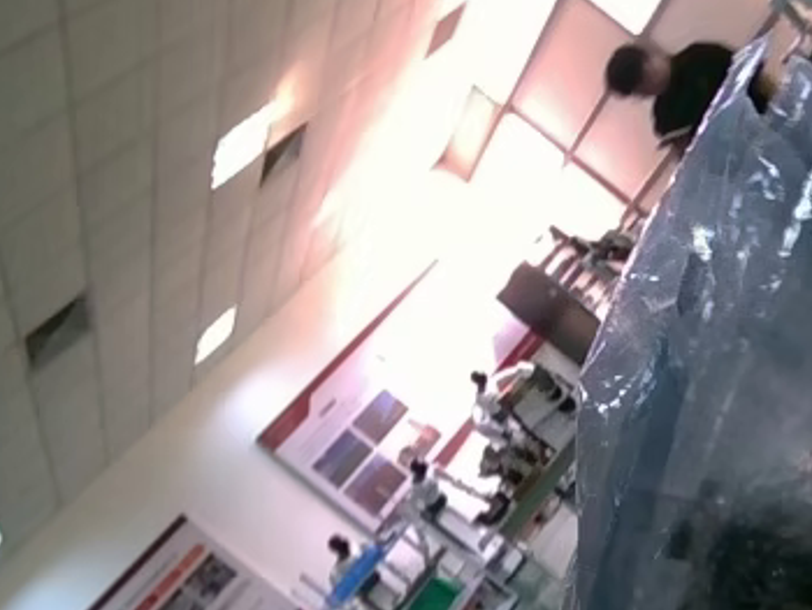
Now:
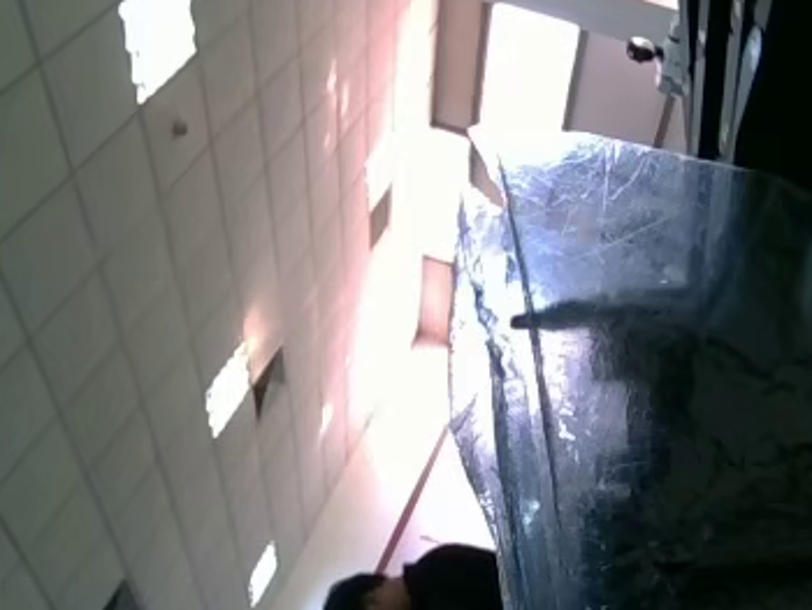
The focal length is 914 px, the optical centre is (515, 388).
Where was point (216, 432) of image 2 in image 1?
[216, 183]
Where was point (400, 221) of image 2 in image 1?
[463, 40]
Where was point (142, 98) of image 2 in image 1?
out of view
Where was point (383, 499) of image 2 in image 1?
[354, 306]
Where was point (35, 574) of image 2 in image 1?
[1, 255]
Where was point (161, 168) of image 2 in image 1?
out of view
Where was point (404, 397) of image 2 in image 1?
[407, 216]
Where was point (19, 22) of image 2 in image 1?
out of view
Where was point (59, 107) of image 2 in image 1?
out of view
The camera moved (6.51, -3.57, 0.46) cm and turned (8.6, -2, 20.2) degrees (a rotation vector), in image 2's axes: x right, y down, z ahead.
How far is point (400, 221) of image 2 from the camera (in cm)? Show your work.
Match in image 1: (463, 40)
Lens distortion: small
Corrected for the turn = (463, 40) rotated by (-8.6, 2, -20.2) degrees = (407, 219)
Parallax in x = 407 − 400 = 7 px, too small to triangulate
Depth by eye ≈ 876.7 cm
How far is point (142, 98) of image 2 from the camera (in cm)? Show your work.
Match in image 1: out of view, so can't triangulate
Depth by eye ≈ 450.4 cm
